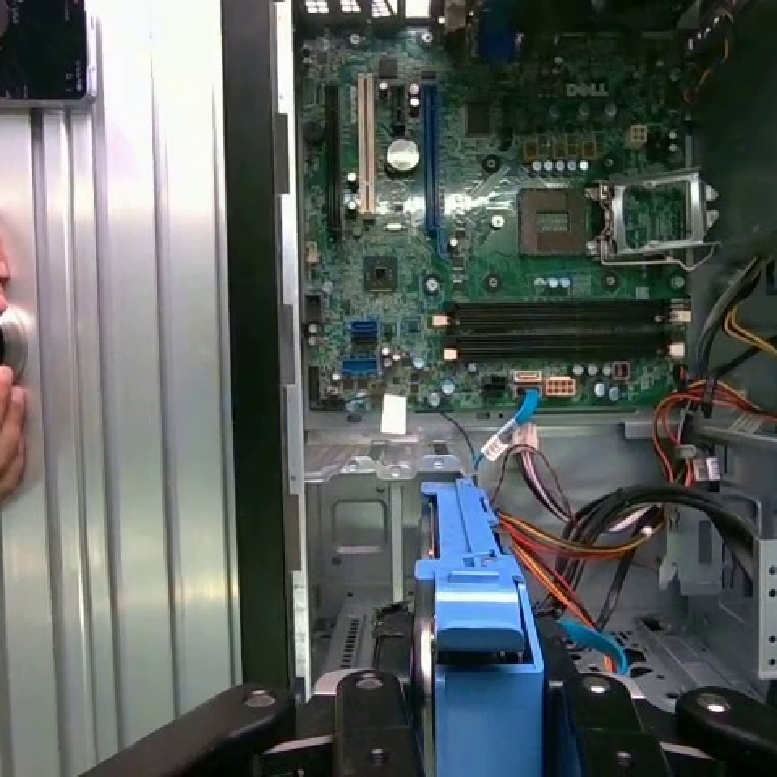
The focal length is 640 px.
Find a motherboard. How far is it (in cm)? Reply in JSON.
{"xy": [494, 209], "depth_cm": 40.4}
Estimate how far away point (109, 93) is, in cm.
41.5
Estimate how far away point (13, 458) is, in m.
0.410
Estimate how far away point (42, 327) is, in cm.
42.1
